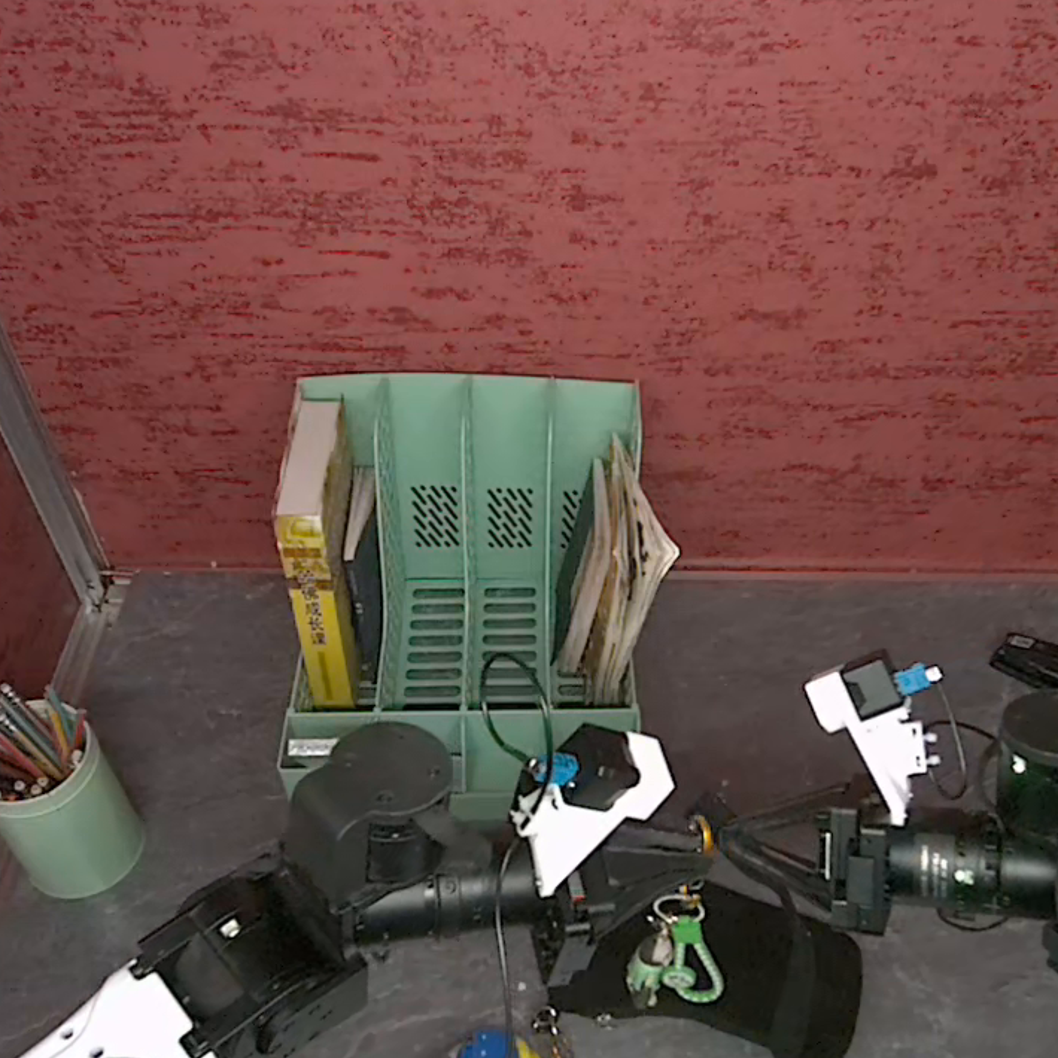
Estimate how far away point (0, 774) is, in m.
0.909
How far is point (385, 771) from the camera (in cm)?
48.6
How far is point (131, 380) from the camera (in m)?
1.073
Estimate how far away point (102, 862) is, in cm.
92.8
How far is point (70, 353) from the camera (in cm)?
105.0
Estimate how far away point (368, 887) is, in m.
0.497
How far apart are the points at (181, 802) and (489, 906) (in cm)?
59.7
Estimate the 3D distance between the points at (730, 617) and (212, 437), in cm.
58.9
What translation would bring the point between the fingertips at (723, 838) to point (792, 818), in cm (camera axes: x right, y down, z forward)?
3.4, -1.6, -3.2
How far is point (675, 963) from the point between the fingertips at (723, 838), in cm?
8.6
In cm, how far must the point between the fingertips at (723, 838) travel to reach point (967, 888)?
14.1
